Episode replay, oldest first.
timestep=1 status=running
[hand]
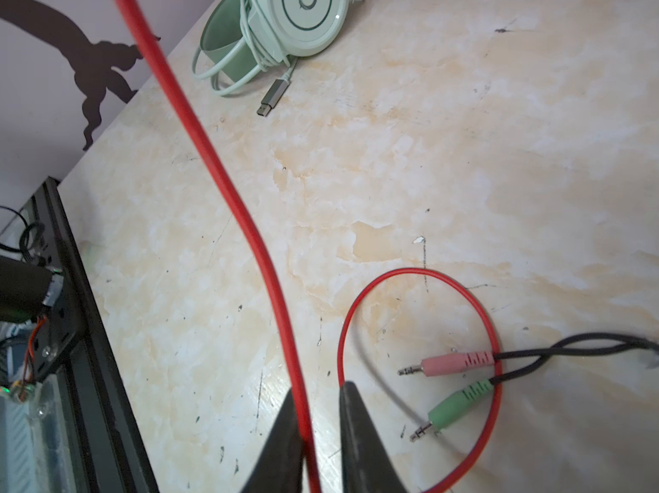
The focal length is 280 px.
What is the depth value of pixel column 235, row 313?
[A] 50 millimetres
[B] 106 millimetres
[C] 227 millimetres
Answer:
C
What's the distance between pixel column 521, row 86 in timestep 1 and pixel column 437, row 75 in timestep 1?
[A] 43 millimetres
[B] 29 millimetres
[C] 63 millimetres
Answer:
C
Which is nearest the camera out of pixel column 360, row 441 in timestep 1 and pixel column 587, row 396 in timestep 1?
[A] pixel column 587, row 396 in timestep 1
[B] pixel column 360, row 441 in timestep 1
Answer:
B
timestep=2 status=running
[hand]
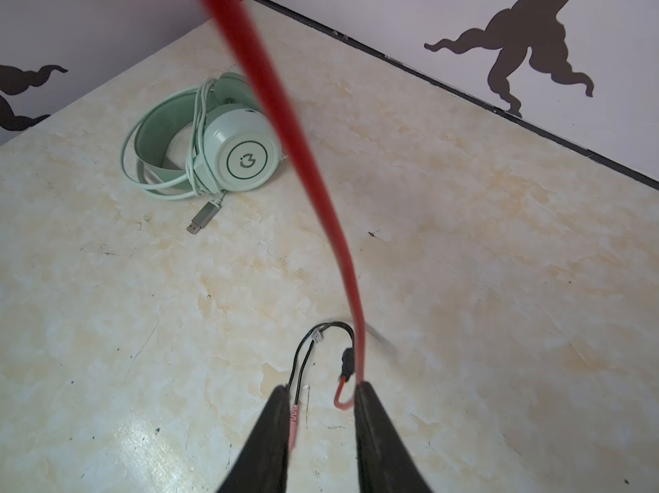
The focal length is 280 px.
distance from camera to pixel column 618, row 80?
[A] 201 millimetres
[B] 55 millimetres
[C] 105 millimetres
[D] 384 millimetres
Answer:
D
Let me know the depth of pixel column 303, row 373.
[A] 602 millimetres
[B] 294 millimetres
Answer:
B
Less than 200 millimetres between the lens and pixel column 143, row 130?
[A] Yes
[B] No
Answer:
B
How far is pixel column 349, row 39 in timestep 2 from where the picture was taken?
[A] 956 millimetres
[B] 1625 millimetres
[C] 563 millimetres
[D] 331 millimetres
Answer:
C
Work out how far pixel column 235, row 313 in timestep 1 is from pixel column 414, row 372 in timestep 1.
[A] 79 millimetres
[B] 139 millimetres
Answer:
B
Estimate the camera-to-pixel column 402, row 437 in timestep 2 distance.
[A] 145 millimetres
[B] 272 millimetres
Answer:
B
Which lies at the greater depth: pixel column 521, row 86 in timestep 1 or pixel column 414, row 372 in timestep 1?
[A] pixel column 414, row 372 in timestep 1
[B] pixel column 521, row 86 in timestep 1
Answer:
B
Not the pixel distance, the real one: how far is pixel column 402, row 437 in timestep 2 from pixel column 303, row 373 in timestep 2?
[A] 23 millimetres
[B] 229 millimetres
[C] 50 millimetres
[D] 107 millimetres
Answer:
D
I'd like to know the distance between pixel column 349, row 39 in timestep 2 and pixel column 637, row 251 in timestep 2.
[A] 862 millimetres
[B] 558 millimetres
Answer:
B
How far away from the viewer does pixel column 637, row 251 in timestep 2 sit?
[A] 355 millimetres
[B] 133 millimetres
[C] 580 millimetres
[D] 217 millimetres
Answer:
A
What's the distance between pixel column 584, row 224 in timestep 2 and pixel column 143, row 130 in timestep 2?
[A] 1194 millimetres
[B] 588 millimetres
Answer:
B
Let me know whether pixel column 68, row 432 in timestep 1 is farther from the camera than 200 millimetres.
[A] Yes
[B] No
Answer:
A
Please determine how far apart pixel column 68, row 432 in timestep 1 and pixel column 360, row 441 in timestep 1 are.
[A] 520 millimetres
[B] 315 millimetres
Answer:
B
